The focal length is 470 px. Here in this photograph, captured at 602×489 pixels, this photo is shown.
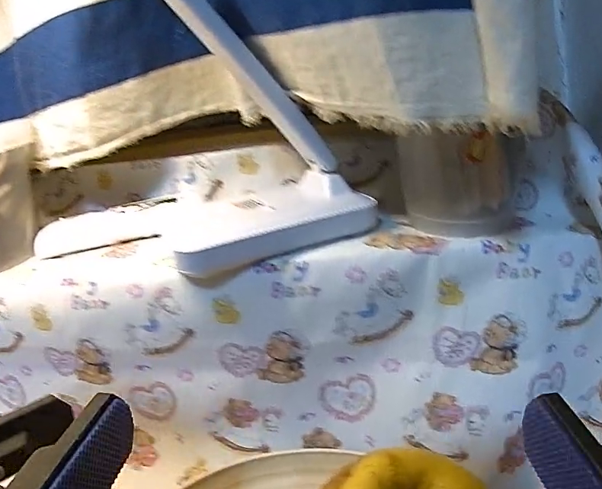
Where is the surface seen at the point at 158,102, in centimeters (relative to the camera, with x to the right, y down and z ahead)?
(-10.9, -10.8, 33.3)

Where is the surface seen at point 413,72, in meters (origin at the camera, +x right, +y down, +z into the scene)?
(0.050, -0.078, 0.197)

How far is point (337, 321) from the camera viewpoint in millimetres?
270

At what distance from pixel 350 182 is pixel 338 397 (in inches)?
6.54

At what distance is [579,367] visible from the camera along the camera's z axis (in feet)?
0.853

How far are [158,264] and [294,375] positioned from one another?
10.9 centimetres

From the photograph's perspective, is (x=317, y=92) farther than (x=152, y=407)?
No

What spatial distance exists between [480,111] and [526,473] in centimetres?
23.2

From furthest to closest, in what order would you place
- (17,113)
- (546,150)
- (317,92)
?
(17,113), (546,150), (317,92)

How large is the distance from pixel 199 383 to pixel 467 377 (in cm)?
17.0

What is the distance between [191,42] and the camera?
334 mm

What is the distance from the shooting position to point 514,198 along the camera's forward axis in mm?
267

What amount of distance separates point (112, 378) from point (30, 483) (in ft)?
0.795

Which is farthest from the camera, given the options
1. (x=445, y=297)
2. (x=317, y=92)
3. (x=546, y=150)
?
(x=546, y=150)

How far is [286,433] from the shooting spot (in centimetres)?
29.4

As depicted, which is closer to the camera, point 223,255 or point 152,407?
point 223,255

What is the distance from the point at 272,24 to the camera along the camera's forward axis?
0.230 meters

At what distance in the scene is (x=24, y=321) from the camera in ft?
0.922

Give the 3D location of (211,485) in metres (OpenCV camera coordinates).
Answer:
(-0.056, 0.145, 0.254)

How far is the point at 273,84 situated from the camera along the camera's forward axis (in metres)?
0.265

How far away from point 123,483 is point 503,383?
10.46 inches

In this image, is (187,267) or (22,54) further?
(22,54)

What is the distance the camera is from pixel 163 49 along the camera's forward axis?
1.065 feet
